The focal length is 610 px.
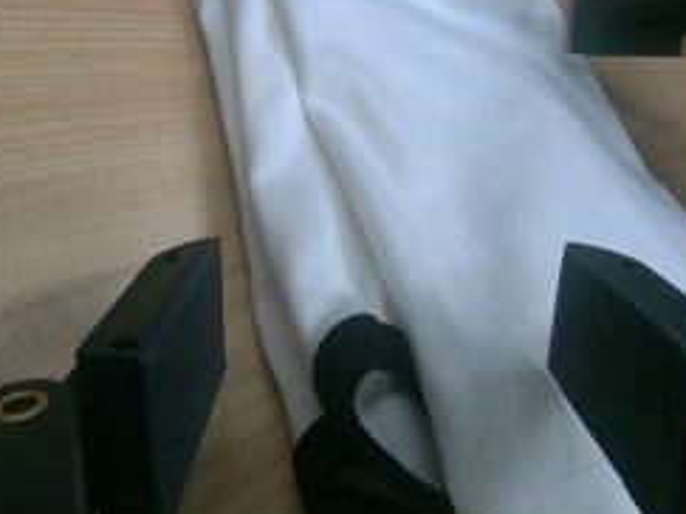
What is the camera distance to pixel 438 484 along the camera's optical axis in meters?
0.10

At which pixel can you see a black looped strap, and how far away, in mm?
(368, 447), 94 mm

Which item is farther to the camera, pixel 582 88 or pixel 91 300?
pixel 582 88

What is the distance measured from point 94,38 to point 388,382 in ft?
0.35

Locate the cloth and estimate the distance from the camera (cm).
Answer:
(438,179), 14.2 cm

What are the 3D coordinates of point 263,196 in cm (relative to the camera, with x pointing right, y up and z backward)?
(-1.5, 1.2, -11.5)

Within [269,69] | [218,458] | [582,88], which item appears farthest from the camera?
[582,88]

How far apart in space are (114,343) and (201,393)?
20 mm

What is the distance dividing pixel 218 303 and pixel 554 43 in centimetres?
18.9

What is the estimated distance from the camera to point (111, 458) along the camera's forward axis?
6.6 cm

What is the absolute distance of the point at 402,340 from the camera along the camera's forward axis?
10.5 cm

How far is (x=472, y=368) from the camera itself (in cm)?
10.4

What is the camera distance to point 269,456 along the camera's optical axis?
116 mm

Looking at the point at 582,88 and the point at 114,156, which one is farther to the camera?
the point at 582,88

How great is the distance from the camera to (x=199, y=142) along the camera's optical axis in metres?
0.14

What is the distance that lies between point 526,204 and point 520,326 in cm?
4.6

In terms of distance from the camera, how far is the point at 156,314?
7.2 cm

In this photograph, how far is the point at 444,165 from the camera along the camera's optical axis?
5.80 inches

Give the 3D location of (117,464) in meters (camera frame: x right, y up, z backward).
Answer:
(-0.025, -0.022, -0.067)
